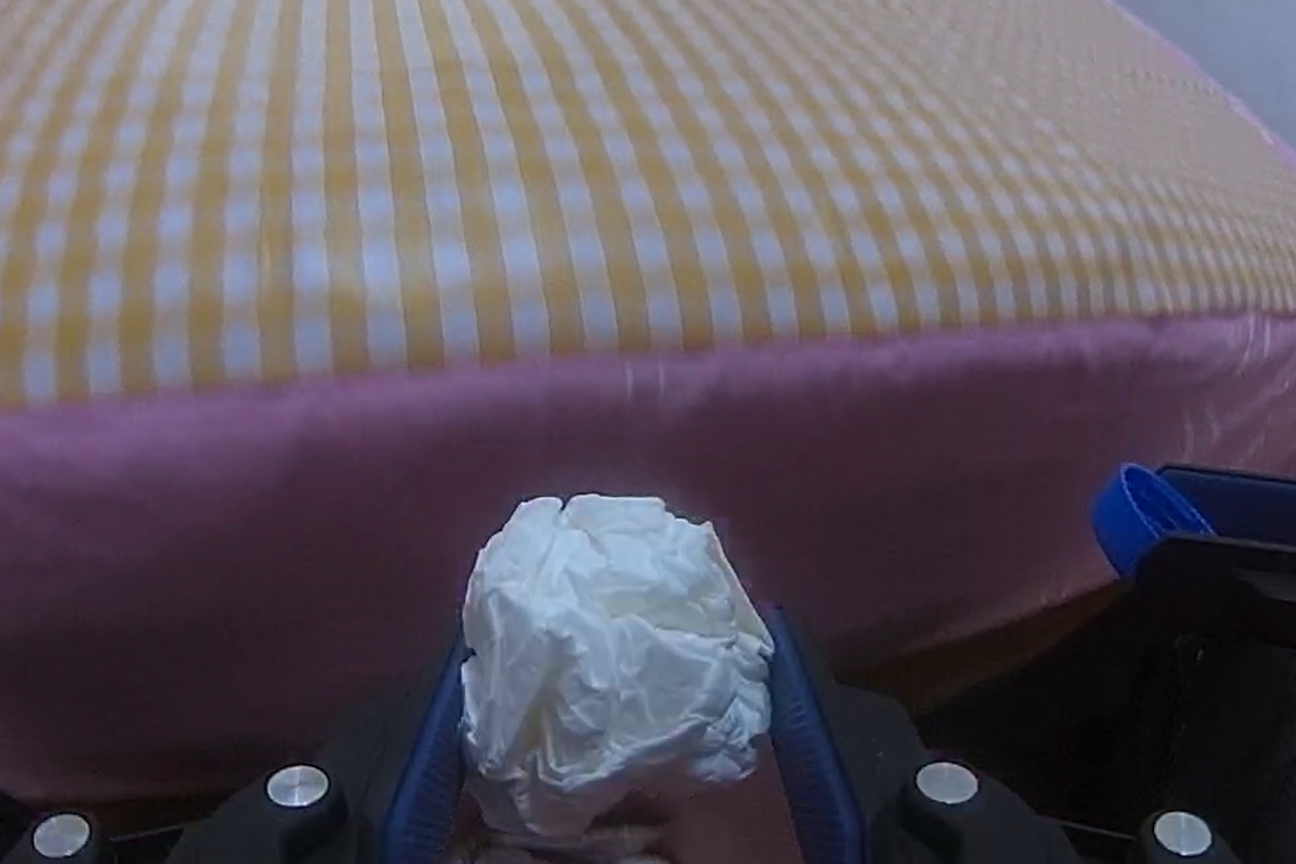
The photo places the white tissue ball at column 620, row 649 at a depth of 8.9 cm.
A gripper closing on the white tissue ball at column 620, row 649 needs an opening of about 3.8 cm.
